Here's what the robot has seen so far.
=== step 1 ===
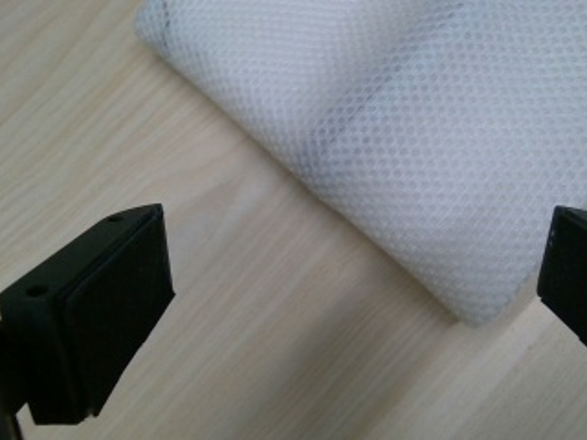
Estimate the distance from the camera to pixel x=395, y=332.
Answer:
Seen from the camera, pixel x=395, y=332 lies at a depth of 15.4 centimeters.
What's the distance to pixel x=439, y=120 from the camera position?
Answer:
Relative to the camera, pixel x=439, y=120 sits at a depth of 15.2 centimeters.
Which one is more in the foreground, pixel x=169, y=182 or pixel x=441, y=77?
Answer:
Of pixel x=169, y=182 and pixel x=441, y=77, the lower depth value goes to pixel x=441, y=77.
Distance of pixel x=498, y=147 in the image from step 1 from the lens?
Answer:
Pixel x=498, y=147 in the image from step 1 has a depth from the camera of 14.6 centimeters.
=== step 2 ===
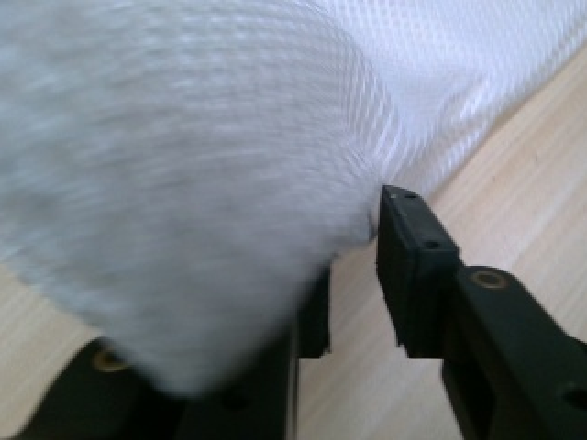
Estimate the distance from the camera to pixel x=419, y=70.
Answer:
Looking through the camera, pixel x=419, y=70 is about 14.9 centimeters away.
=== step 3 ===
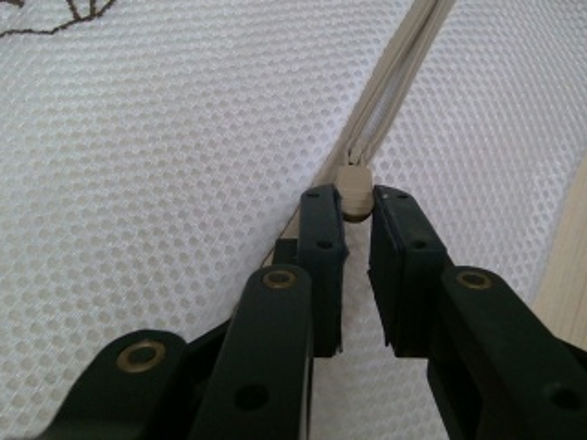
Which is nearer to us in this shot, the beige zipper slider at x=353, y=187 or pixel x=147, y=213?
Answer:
Weighing the beige zipper slider at x=353, y=187 against pixel x=147, y=213 for camera distance, the nearer is the beige zipper slider at x=353, y=187.
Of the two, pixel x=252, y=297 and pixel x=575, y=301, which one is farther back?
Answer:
Measured from the camera, the farther of pixel x=252, y=297 and pixel x=575, y=301 is pixel x=575, y=301.
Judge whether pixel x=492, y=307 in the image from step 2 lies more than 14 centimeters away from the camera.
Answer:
no
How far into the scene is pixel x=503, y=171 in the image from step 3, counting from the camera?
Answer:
Looking through the camera, pixel x=503, y=171 in the image from step 3 is about 14.4 centimeters away.
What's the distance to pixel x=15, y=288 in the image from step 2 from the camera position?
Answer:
Looking through the camera, pixel x=15, y=288 in the image from step 2 is about 14.4 centimeters away.
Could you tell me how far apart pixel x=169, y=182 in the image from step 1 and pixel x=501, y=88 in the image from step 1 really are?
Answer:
The real-world distance between pixel x=169, y=182 in the image from step 1 and pixel x=501, y=88 in the image from step 1 is approximately 14.6 centimeters.
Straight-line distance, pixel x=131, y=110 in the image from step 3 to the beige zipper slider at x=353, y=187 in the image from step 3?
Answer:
The direct distance between pixel x=131, y=110 in the image from step 3 and the beige zipper slider at x=353, y=187 in the image from step 3 works out to 8.1 centimeters.
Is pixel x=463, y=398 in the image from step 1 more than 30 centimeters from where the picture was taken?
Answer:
no
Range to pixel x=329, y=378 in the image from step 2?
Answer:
From the look of it, pixel x=329, y=378 in the image from step 2 is 13.7 centimeters from the camera.
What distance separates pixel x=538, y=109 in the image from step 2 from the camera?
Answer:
The estimated depth of pixel x=538, y=109 in the image from step 2 from the camera is 15.7 centimeters.
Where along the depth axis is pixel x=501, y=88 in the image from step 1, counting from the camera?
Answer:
In camera coordinates, pixel x=501, y=88 in the image from step 1 has a depth of 15.3 centimeters.
